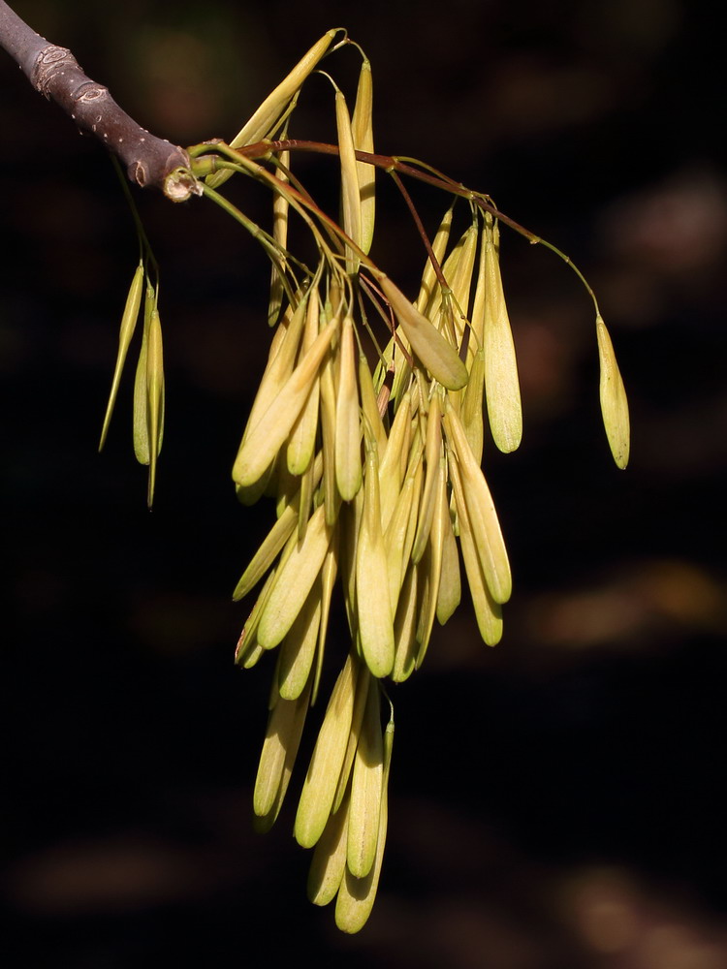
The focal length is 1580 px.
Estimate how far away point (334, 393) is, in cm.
25.3
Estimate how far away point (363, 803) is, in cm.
28.4
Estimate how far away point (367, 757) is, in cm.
29.1
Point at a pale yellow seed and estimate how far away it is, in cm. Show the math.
Pixel: (373, 578)
Endpoints: (367, 442), (377, 674)
Apparent size = √((377 - 367)² + (674 - 442)²) = 232 px
Real size ≈ 3.7 cm
Depth = focal length · real size / apparent size = 1580 · 3.7 / 232 = 25.2 cm
